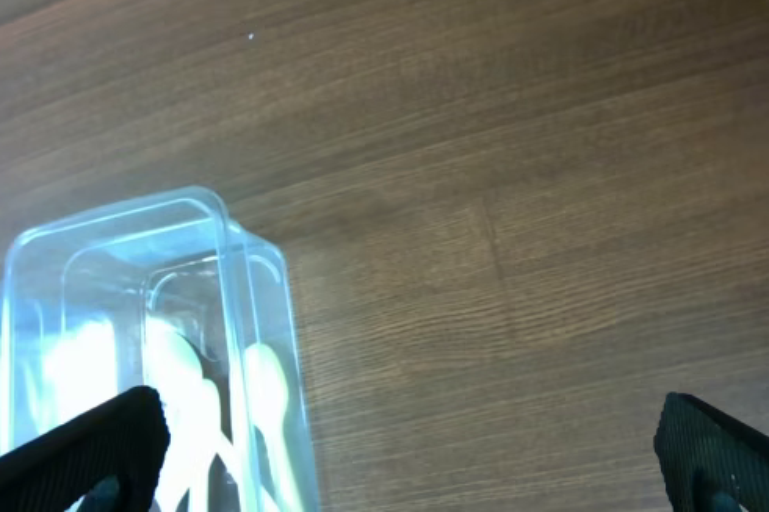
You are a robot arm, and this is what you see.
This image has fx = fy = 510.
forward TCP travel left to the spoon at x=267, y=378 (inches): 7
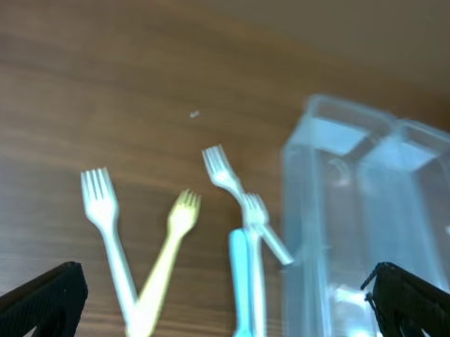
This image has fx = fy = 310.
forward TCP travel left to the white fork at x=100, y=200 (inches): 8
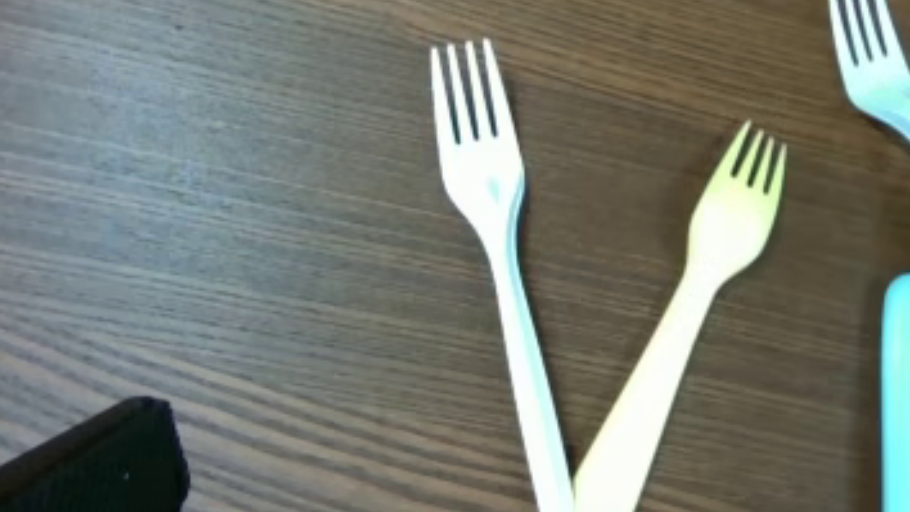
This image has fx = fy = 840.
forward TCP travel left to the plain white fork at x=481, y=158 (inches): 7
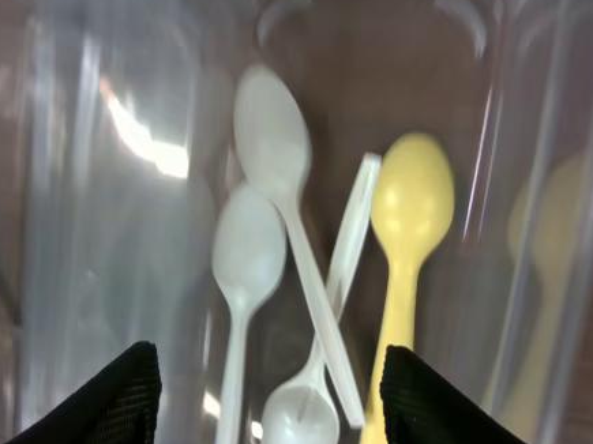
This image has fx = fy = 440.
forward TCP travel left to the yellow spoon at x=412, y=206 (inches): 4
